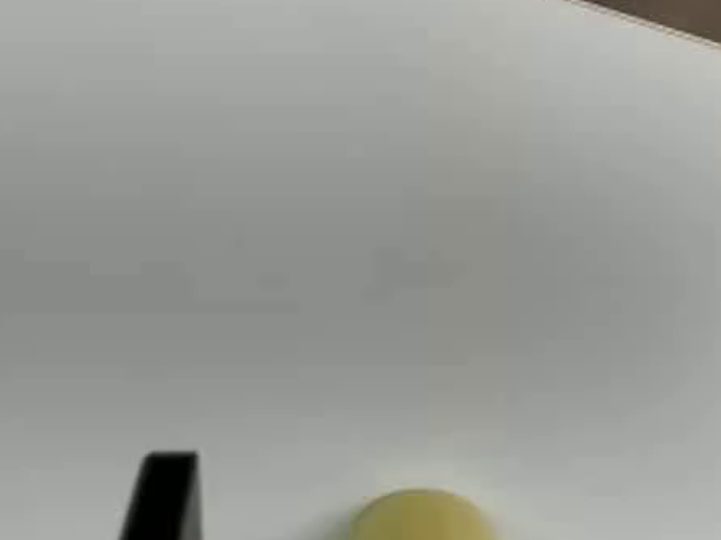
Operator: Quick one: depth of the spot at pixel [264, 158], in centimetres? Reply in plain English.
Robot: The range from the camera to the spot at pixel [264, 158] is 60.3cm.
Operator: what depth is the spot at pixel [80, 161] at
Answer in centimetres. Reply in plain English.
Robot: The distance from the camera to the spot at pixel [80, 161] is 60.6cm.
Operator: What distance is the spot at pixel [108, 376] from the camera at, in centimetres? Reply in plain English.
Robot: The camera is separated from the spot at pixel [108, 376] by 63.8cm.
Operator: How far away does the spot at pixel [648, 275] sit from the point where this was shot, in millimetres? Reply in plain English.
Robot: From where the picture was taken, the spot at pixel [648, 275] is about 616mm away.
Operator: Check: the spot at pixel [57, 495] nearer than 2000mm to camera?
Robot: yes
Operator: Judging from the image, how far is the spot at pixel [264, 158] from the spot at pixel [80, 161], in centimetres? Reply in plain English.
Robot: From the spot at pixel [264, 158] to the spot at pixel [80, 161] it is 9.4cm.
